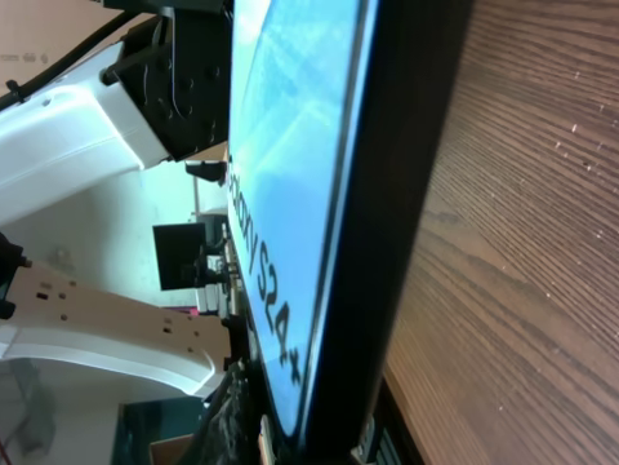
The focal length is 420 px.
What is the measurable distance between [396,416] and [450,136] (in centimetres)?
25.1

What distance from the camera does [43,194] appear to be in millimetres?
231

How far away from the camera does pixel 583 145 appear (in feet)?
0.614

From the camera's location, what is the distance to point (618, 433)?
0.595 ft

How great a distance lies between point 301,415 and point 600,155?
0.186 m

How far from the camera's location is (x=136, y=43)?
0.703 feet

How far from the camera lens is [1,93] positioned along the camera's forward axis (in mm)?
786

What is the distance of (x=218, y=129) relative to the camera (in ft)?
0.701

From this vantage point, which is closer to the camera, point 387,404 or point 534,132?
point 534,132

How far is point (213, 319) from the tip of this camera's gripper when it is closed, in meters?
0.355

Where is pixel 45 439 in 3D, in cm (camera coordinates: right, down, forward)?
(-243.7, 191.6, 366.2)

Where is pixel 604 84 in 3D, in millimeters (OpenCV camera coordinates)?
(119, -60, 177)

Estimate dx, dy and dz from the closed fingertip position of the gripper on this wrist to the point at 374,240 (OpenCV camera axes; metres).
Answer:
(0.014, -0.034, -0.054)

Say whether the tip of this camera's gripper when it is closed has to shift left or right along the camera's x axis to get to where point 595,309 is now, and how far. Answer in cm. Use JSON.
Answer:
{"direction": "right", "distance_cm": 12.9}

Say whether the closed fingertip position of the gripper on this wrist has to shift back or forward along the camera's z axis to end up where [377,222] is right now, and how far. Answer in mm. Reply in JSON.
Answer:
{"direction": "back", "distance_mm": 55}

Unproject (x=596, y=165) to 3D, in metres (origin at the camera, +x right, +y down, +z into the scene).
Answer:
(0.119, -0.028, 0.182)

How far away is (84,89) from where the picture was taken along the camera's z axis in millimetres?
202

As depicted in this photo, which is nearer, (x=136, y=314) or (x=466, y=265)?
(x=466, y=265)

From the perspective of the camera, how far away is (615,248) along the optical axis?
0.579ft

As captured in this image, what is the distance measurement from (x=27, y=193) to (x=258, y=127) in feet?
0.703

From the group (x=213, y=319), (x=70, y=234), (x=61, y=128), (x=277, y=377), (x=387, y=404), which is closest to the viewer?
(x=277, y=377)

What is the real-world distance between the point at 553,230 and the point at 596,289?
0.032m

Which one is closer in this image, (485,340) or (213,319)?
(485,340)

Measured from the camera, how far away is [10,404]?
3.420 meters

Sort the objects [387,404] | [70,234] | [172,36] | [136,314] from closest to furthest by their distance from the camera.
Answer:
[172,36] < [136,314] < [387,404] < [70,234]

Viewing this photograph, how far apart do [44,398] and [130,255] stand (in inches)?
60.91
